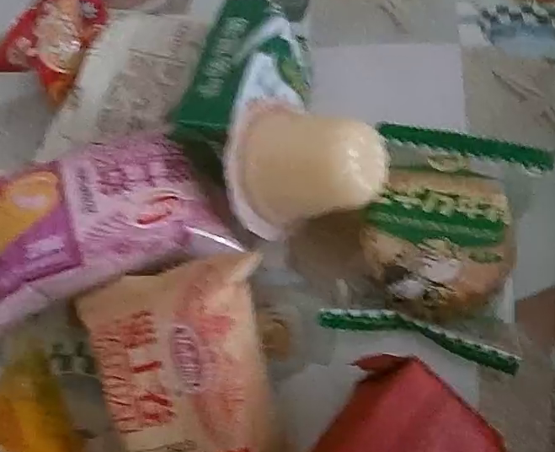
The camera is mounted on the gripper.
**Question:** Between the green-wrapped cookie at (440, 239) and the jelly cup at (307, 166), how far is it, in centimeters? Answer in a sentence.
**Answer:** Between the jelly cup at (307, 166) and the green-wrapped cookie at (440, 239), the distance is 4.5 cm.

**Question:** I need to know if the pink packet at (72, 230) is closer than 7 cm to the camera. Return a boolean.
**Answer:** false

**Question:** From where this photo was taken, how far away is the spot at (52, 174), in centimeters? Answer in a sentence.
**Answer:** From the viewpoint of this photo, the spot at (52, 174) is 16.0 cm away.

